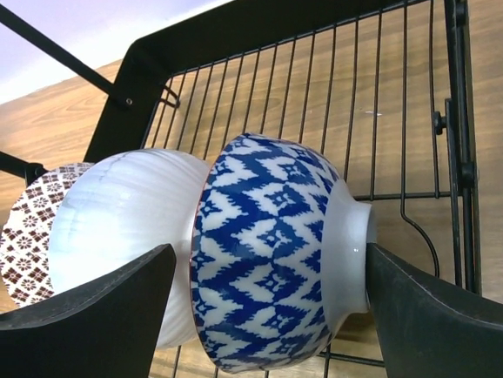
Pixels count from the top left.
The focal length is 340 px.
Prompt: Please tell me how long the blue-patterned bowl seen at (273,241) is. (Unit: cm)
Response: Maybe 9.5 cm.

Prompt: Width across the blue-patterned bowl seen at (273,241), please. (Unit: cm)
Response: 6.5 cm wide.

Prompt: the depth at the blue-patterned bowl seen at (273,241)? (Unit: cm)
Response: Around 12.0 cm.

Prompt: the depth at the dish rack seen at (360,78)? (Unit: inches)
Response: Somewhere near 10.5 in.

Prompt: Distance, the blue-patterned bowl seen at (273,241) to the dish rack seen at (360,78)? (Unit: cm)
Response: Estimated: 19.5 cm.

